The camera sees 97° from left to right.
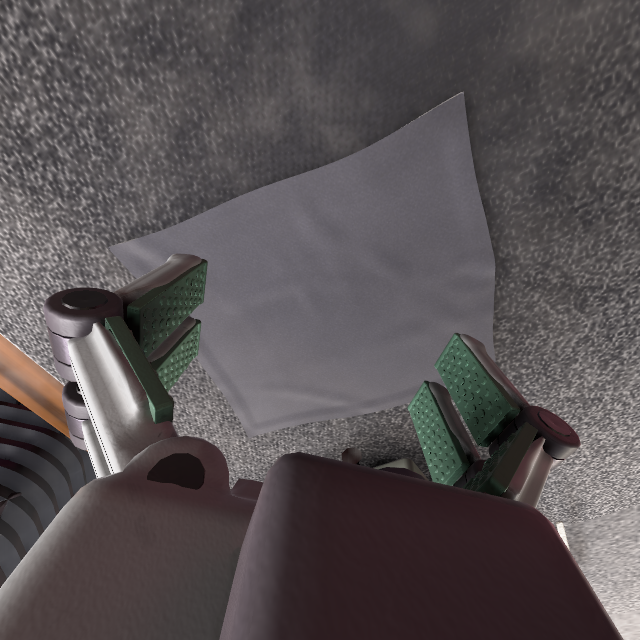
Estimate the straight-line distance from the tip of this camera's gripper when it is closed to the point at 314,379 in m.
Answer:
0.189

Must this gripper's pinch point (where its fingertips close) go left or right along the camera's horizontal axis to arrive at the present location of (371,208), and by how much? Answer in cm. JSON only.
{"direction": "right", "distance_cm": 4.1}

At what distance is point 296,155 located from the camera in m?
0.215

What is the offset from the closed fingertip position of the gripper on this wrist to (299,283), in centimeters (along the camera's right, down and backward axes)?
(-1.9, -4.4, -12.4)

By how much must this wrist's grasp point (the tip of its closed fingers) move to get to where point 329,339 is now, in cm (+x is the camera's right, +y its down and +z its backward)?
(0.9, 0.9, -15.4)

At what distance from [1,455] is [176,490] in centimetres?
72.6

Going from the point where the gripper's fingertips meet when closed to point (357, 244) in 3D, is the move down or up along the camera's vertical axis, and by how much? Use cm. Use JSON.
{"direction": "up", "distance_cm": 7.5}

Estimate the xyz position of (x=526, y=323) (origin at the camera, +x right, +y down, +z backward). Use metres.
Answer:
(0.201, 0.003, -0.276)

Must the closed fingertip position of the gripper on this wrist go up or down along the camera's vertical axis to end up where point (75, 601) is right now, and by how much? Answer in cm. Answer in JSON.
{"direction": "down", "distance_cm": 1.8}

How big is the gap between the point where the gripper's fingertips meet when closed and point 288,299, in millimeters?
141

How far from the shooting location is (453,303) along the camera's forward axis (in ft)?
0.869

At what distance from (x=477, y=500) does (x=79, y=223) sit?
12.95 inches

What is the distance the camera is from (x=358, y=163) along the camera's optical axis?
8.32 inches

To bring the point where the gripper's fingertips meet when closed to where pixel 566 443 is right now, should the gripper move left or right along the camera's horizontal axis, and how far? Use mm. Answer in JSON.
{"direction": "right", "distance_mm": 70}

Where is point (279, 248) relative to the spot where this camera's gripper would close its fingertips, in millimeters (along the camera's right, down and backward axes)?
(-36, -73, -110)

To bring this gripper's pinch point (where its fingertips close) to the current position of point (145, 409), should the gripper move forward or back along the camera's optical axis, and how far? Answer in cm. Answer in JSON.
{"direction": "back", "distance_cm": 8.0}

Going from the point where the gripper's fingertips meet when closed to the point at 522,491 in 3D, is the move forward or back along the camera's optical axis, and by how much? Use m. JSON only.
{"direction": "back", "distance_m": 0.069}

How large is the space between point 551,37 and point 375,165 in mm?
126

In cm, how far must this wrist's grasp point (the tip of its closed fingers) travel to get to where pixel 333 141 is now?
16.1

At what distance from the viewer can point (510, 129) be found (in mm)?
202
